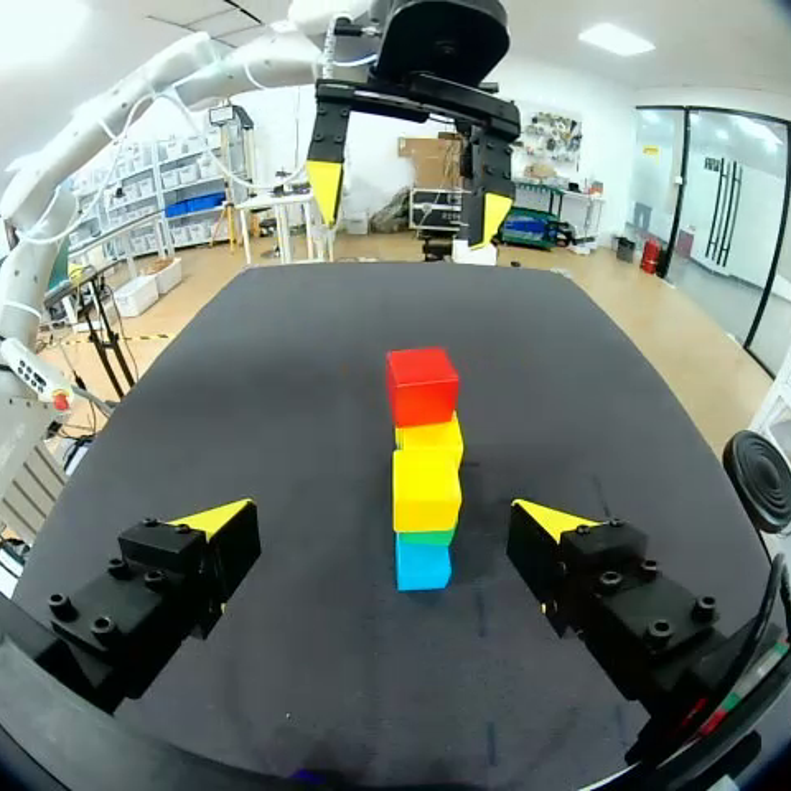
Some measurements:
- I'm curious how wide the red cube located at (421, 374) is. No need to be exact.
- approx. 33mm
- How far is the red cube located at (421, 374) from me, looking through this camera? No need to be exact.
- approx. 170mm
